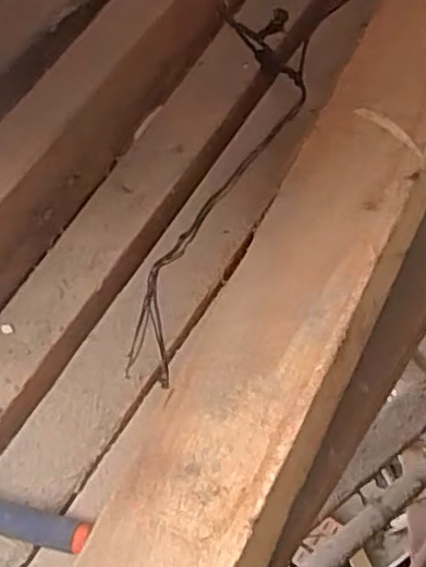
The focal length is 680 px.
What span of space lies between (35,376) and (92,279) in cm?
5.6

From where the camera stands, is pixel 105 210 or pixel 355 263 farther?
pixel 105 210

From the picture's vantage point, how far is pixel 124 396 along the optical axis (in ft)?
1.038

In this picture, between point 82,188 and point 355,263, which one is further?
point 82,188

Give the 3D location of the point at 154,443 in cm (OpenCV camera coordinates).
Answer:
(-2.2, 6.0, 25.3)

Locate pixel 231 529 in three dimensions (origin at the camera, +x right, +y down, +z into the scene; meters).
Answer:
(0.006, 0.084, 0.228)

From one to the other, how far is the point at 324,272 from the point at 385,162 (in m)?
0.057

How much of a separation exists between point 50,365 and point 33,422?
3.4cm

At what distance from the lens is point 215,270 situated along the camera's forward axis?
33.4 centimetres

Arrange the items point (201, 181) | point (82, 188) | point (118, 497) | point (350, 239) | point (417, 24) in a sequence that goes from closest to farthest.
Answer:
point (118, 497) → point (350, 239) → point (417, 24) → point (201, 181) → point (82, 188)

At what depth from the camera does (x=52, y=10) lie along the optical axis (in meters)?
0.406

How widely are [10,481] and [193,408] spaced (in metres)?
0.106

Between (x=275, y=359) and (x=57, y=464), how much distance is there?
0.119 meters

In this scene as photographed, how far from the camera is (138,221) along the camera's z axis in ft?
1.192

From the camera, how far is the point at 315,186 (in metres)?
0.292

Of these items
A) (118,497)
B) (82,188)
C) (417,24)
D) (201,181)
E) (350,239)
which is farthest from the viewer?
(82,188)

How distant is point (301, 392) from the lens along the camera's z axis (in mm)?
245

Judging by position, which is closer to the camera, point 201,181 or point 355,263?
point 355,263

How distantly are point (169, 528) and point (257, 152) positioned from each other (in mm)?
195

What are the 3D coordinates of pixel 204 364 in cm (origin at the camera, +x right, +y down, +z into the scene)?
(-0.3, 3.2, 26.4)

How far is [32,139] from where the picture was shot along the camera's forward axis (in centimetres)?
36.7

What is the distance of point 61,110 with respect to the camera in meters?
0.376

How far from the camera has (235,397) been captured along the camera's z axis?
0.252 meters
